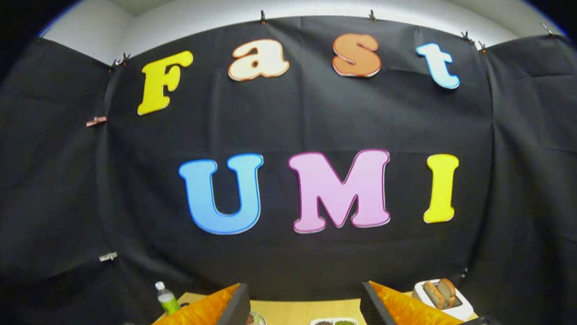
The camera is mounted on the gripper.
Q: dist pixel (145, 87) to pixel (279, 278)? Report lengths in m.
A: 1.017
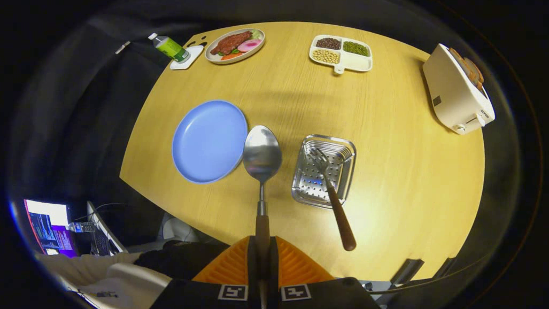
Q: dist the blue plate located at (209, 141) to pixel (388, 276)? Report lengths in m.
A: 0.524
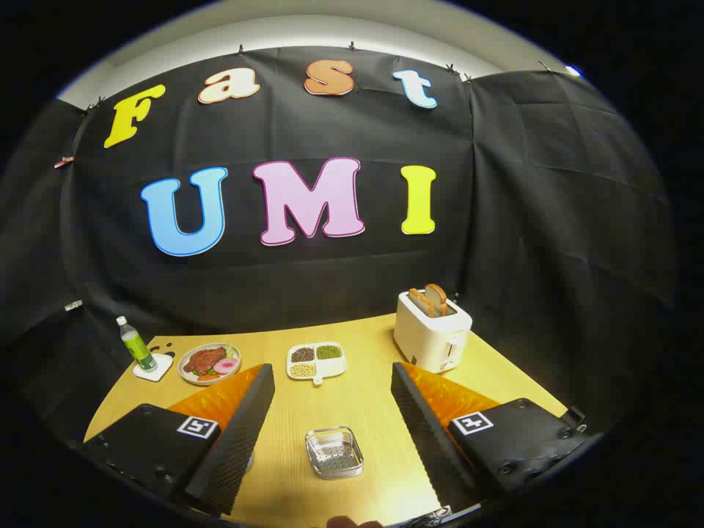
Q: dist the worktop located at (365, 396) to the plate located at (209, 362)? Report lengths in m.
A: 0.450
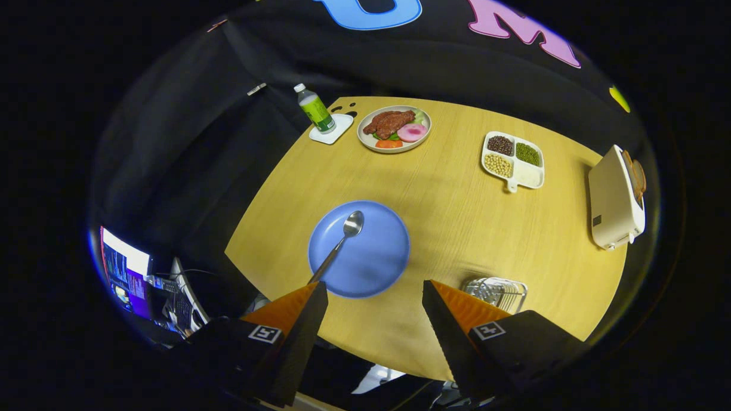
Q: dist the single spoon located at (341, 238) to pixel (354, 122)? Report lengths in m.
A: 0.432
